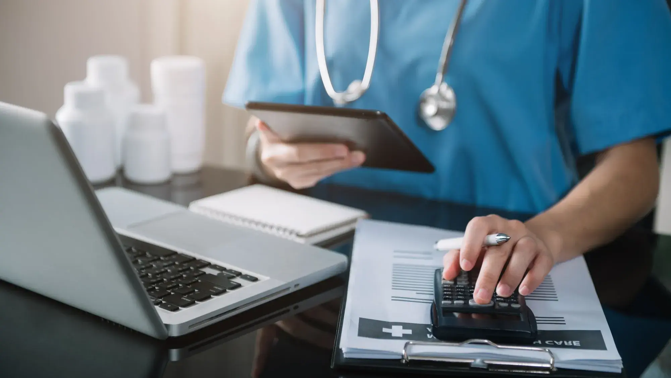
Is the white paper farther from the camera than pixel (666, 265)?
no

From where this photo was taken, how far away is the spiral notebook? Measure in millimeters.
Somewhere near 1110 mm.

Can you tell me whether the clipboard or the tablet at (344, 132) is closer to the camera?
It's the clipboard.

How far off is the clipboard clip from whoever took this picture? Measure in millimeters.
Roughly 788 mm from the viewpoint.

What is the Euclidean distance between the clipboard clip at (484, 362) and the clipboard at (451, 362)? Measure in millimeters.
About 25 mm apart.

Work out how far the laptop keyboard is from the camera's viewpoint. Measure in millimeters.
Roughly 894 mm from the viewpoint.

